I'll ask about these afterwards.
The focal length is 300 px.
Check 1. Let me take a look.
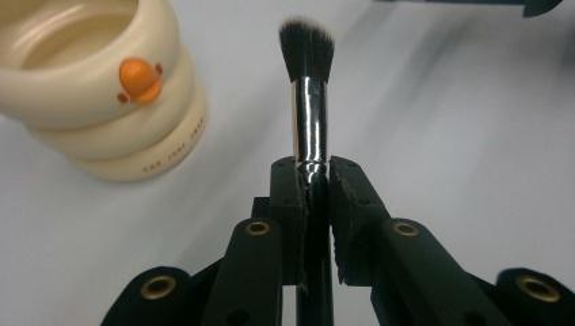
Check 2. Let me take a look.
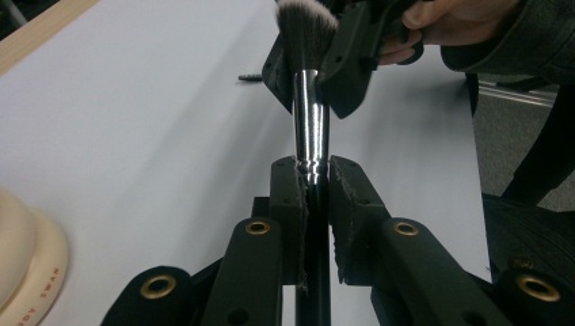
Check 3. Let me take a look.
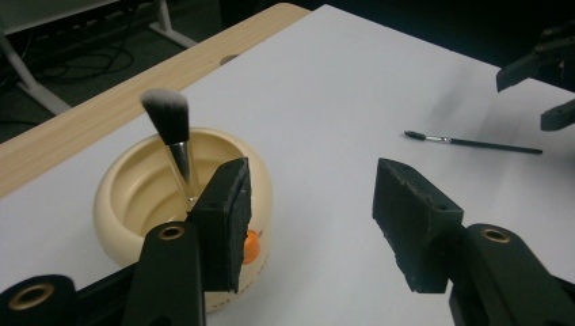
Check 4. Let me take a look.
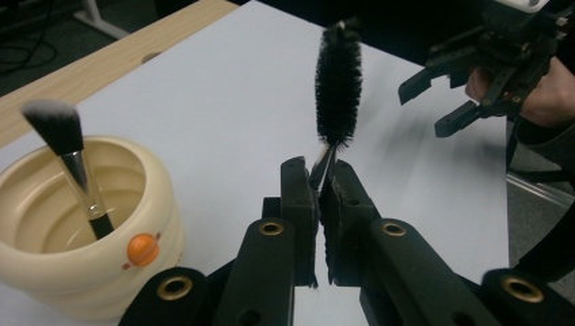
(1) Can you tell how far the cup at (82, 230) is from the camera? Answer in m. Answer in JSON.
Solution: {"result_m": 0.243}
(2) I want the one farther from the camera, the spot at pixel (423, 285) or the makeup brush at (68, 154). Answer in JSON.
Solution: {"result": "makeup brush at (68, 154)"}
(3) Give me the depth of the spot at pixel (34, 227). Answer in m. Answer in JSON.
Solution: {"result_m": 0.202}
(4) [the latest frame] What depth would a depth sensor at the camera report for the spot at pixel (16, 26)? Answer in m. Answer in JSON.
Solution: {"result_m": 1.498}
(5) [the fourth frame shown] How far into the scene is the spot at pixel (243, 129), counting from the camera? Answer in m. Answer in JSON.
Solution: {"result_m": 0.362}
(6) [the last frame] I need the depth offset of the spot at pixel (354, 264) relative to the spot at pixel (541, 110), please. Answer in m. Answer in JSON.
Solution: {"result_m": -0.227}
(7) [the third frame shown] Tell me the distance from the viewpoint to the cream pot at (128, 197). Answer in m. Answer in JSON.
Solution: {"result_m": 0.192}
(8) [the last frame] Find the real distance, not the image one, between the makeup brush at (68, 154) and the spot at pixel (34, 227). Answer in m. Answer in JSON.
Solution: {"result_m": 0.067}
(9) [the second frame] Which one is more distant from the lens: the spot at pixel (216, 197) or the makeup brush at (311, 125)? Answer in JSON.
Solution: {"result": "spot at pixel (216, 197)"}
